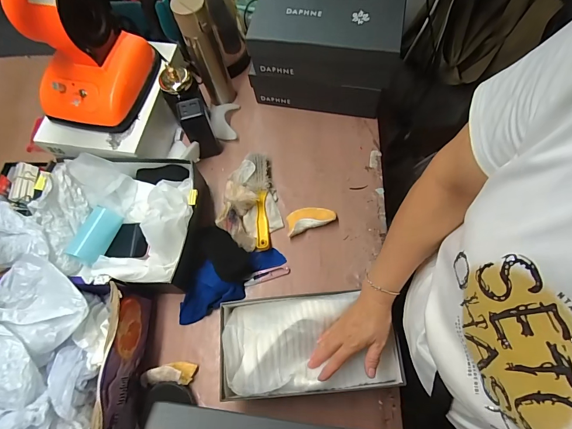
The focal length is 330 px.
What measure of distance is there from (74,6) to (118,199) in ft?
1.100

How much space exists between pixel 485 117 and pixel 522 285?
159mm

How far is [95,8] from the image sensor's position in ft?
2.092

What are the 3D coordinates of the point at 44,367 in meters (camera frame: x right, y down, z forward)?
(-0.366, 0.235, 0.498)

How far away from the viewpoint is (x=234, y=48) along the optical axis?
2.841 ft

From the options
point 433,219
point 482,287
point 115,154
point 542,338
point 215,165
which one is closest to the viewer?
point 542,338

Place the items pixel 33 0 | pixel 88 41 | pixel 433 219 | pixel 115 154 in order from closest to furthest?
pixel 433 219 < pixel 33 0 < pixel 88 41 < pixel 115 154

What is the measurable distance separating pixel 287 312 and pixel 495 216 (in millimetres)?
378

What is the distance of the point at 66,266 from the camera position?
65.4 centimetres

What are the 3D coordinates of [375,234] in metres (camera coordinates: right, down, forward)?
(0.187, 0.045, 0.671)

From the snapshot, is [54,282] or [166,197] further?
[166,197]

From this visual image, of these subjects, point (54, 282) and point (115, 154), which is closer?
point (54, 282)

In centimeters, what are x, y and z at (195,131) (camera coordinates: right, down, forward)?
(-18.8, -16.9, 71.5)

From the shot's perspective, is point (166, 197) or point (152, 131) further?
point (152, 131)

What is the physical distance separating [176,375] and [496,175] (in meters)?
0.579

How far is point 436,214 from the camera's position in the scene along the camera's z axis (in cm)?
40.1

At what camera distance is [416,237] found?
428 millimetres

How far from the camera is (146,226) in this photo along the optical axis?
22.84 inches

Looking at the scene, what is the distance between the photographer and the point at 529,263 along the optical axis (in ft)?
0.720

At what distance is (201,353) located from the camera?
0.615 m

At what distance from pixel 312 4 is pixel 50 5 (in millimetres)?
444

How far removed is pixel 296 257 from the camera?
67.2 centimetres

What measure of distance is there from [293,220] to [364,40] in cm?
37.2
